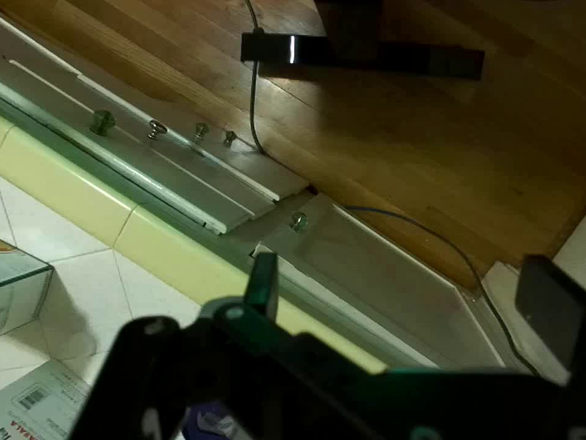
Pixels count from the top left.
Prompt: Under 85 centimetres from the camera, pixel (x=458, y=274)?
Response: no

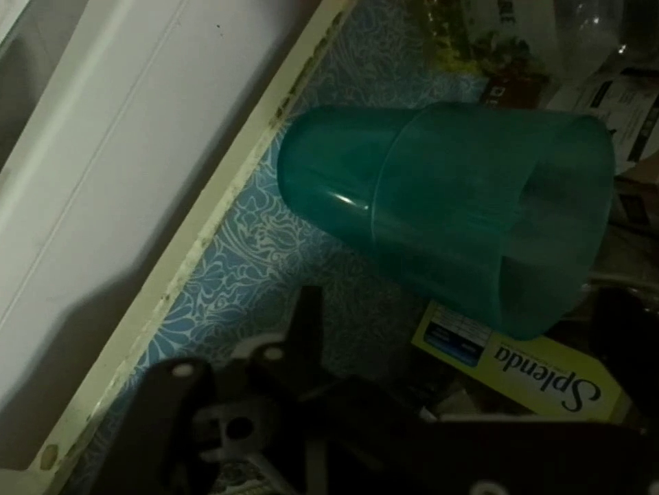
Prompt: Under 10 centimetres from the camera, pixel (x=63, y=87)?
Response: no

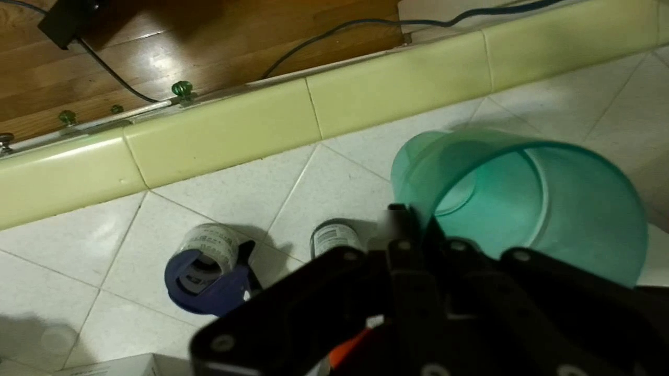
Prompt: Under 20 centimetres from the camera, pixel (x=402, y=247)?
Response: yes

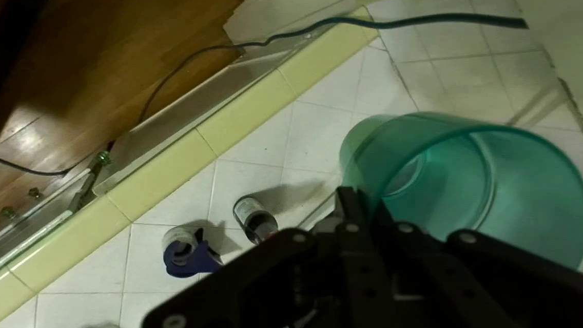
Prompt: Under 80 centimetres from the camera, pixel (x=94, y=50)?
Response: no

